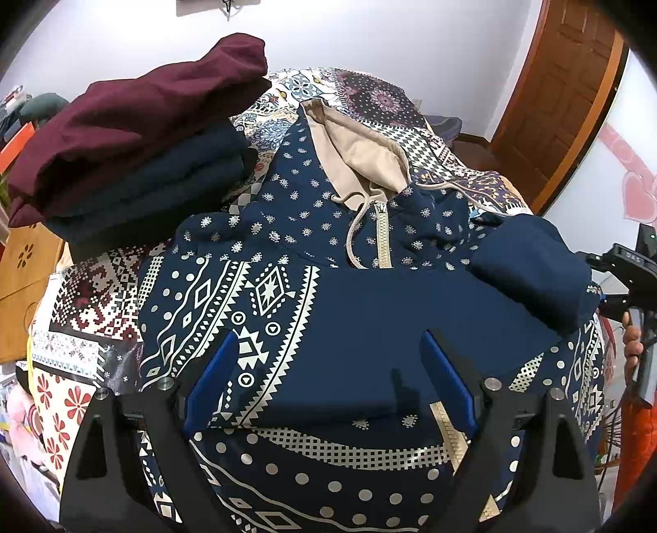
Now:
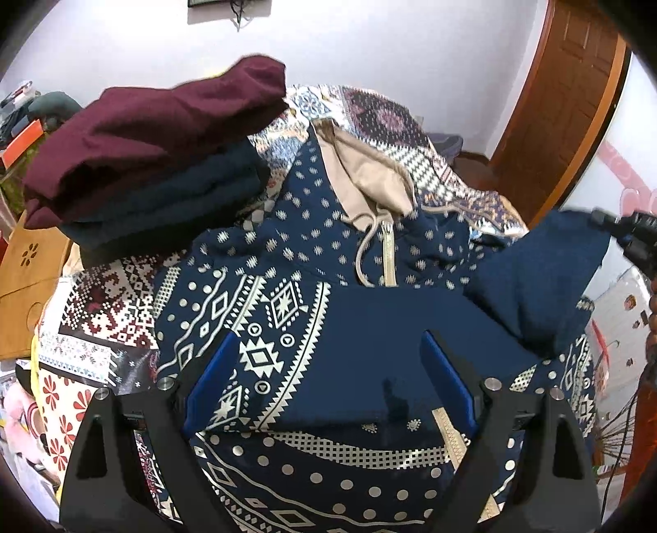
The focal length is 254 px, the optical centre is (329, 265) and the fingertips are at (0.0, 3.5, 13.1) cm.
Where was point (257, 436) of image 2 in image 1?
[240, 432]
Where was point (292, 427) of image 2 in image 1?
[277, 423]
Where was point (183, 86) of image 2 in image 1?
[157, 70]
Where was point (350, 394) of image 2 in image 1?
[341, 386]
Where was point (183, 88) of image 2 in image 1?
[157, 72]
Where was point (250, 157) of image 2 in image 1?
[233, 138]
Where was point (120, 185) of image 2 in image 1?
[100, 176]
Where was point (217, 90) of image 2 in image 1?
[192, 71]
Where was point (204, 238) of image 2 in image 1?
[187, 224]
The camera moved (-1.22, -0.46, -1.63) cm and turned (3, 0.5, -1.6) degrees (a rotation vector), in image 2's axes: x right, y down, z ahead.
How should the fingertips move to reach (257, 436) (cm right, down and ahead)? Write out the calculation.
In image 1: (240, 432)
Lens distortion: too large to triangulate
Depth by eye ~ 14.4 cm
Right of the camera ~ -5.1 cm
Down from the camera ~ 12.2 cm
From the fingertips = (right, down, depth) - fingertips = (-5.1, 12.2, 14.4) - (0.0, 3.5, 13.1) = (-5.1, 8.7, 1.3) cm
Between the fingers? no
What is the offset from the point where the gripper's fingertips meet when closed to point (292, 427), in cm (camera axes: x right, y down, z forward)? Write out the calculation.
In image 1: (277, 423)
Lens distortion: too large to triangulate
Depth by eye ~ 14.9 cm
Right of the camera ~ -2.6 cm
Down from the camera ~ 11.3 cm
From the fingertips = (right, down, depth) - fingertips = (-2.6, 11.3, 14.9) - (0.0, 3.5, 13.1) = (-2.6, 7.8, 1.8) cm
Between the fingers? no
